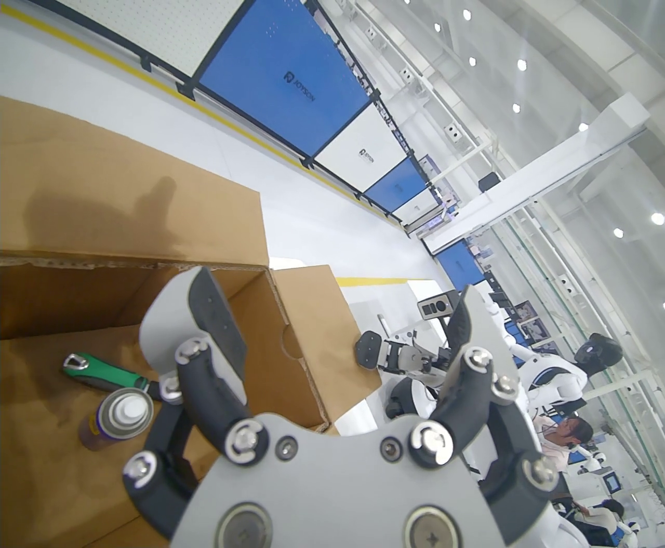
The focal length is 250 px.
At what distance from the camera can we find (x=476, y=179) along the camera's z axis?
575.0 cm

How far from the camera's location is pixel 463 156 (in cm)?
552.9

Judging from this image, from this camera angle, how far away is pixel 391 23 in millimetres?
5010

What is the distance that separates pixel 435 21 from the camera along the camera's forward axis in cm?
495.4

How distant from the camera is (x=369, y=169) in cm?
370.2

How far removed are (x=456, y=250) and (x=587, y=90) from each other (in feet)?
12.773

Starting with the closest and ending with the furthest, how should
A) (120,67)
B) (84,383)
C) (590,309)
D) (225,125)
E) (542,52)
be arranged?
(84,383) < (120,67) < (225,125) < (542,52) < (590,309)

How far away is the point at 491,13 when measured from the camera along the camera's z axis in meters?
3.968

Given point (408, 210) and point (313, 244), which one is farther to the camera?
point (408, 210)

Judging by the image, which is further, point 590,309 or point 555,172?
point 590,309

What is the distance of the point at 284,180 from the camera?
252.4cm

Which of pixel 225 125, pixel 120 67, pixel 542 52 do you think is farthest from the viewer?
pixel 542 52

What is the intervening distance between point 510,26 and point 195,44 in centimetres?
545.5

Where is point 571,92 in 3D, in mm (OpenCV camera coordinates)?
(4081, -3188, 3893)

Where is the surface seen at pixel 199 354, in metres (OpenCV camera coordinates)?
(-0.043, 0.025, 0.075)

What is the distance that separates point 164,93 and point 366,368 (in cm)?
234.3

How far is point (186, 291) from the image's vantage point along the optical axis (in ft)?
0.277

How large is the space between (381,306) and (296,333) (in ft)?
8.038

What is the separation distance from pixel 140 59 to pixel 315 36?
131.1cm

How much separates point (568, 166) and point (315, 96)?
487.9cm

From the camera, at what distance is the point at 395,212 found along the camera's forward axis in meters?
5.288

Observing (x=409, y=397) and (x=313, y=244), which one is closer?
(x=409, y=397)

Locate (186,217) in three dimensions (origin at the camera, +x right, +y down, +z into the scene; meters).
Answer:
(-0.169, -0.063, 0.270)
